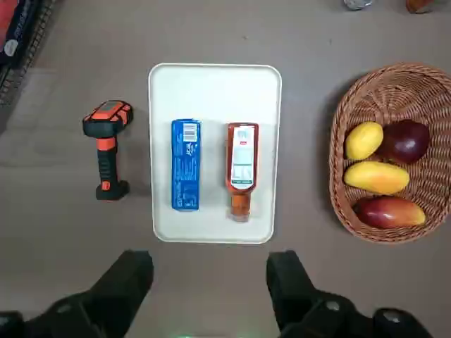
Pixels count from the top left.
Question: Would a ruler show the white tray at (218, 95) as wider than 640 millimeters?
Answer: No

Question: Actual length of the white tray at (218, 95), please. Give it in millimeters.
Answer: ~379 millimeters

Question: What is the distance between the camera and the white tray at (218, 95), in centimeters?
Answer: ~55.2 centimeters

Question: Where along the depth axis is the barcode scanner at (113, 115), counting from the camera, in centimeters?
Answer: ~49.7 centimeters

